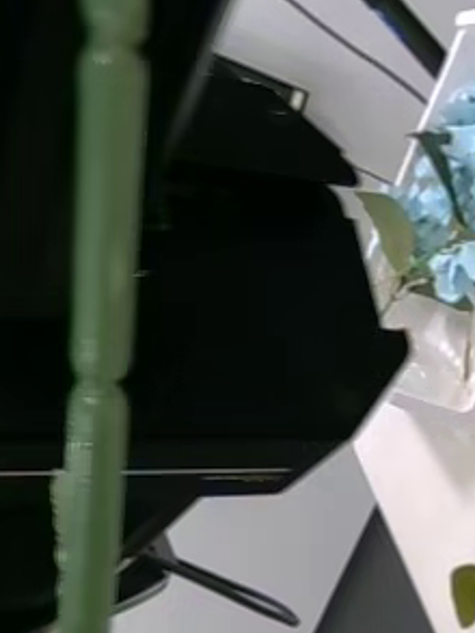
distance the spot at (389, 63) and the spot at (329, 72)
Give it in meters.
A string stretched from the spot at (389, 63) to the spot at (329, 72) would measure 0.169 meters.
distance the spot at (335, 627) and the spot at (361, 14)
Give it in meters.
A string stretched from the spot at (335, 627) to the spot at (361, 14) would measure 1.979 meters.
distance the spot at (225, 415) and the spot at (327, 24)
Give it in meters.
A string stretched from the spot at (225, 415) to the spot at (327, 24) would measure 2.429 meters.
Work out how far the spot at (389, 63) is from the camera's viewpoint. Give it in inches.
The camera is separated from the spot at (389, 63) by 95.9 inches.
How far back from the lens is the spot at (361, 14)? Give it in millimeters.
Looking through the camera, the spot at (361, 14) is about 2394 millimeters away.
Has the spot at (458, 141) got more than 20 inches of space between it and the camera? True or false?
true
